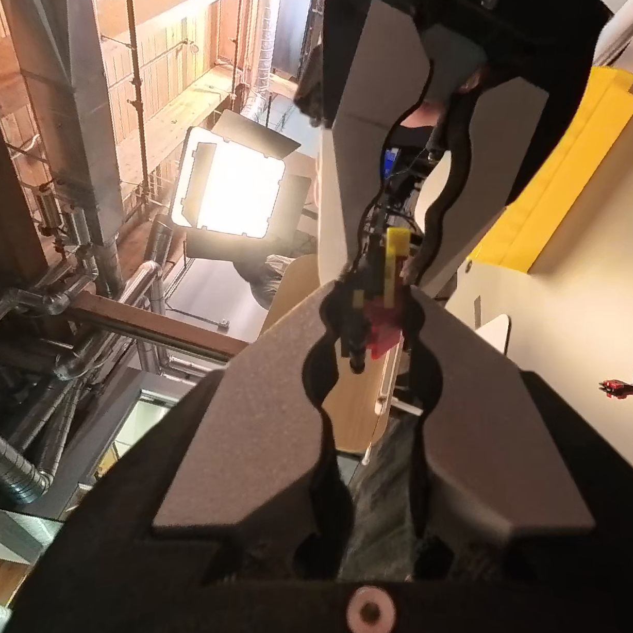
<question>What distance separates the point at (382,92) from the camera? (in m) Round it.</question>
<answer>0.14m</answer>
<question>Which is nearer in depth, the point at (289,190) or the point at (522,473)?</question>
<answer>the point at (522,473)</answer>
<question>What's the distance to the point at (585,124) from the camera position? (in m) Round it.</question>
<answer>0.50m</answer>
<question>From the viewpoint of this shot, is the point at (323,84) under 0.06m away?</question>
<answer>no</answer>
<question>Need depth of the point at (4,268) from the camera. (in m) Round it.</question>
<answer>3.09m</answer>
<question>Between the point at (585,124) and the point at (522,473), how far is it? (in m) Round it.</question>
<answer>0.60m</answer>
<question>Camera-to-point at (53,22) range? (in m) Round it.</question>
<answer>2.31m</answer>
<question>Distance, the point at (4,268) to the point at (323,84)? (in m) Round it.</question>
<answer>3.56m</answer>
